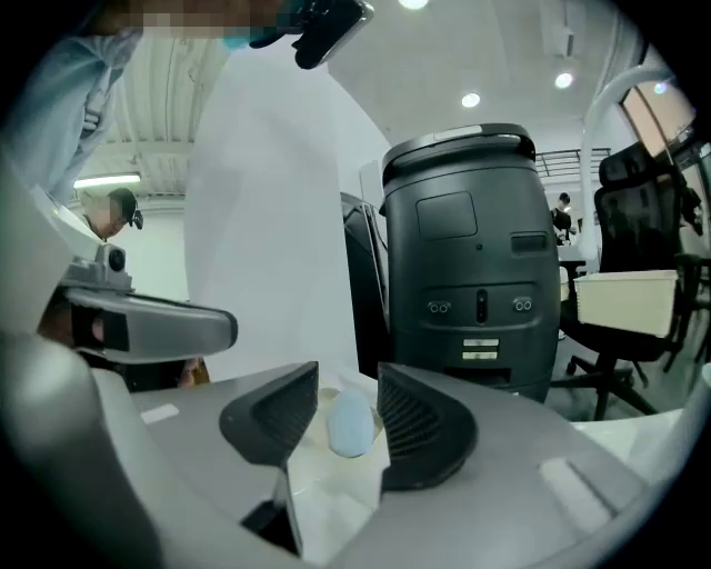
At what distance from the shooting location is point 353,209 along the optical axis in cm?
71.6

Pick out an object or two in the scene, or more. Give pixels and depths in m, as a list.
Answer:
- dark grey cabinet (468, 221): 0.368 m

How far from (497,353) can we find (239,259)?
1.900ft

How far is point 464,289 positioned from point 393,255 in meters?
0.220

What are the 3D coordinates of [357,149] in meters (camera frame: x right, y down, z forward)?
(0.024, -1.574, 1.718)

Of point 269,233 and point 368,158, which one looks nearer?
point 269,233

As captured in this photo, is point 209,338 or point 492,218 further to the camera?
point 492,218

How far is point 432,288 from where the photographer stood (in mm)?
430

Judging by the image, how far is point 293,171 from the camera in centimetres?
22.1

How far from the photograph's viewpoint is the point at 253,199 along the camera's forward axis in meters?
0.181

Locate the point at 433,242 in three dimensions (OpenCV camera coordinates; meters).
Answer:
(0.209, -0.101, 0.419)

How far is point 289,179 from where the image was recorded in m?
0.217

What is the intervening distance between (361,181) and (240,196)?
1830 millimetres

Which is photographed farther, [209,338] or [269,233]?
[269,233]

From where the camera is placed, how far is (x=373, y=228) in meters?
0.821

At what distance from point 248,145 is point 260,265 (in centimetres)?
16.6

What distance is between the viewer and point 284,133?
0.203 metres

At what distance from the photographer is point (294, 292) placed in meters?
0.225
